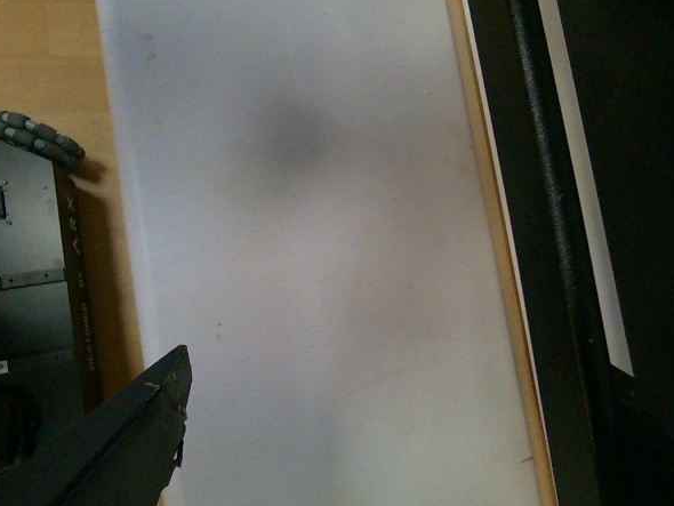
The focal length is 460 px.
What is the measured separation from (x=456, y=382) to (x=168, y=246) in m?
0.170

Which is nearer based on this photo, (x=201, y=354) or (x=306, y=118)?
(x=201, y=354)

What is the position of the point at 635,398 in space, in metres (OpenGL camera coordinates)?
(0.052, -0.025, -0.079)

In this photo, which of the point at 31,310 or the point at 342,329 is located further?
the point at 31,310

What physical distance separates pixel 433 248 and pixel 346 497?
14.1cm

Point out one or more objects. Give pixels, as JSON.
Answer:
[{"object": "handle", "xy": [539, 264]}]

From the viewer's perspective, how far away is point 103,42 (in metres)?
0.231

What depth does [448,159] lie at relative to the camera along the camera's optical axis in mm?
271

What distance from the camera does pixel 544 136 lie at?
83 millimetres

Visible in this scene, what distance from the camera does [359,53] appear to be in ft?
0.873

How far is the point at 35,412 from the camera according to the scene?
2.435 ft

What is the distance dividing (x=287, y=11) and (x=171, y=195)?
4.93 inches

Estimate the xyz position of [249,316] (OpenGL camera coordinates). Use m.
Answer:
(-0.044, -0.033, -0.230)

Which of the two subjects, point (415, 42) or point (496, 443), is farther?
point (415, 42)

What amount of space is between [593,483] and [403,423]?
169mm

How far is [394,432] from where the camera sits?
24.1cm

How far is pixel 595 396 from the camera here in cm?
8.3

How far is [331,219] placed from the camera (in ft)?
0.816
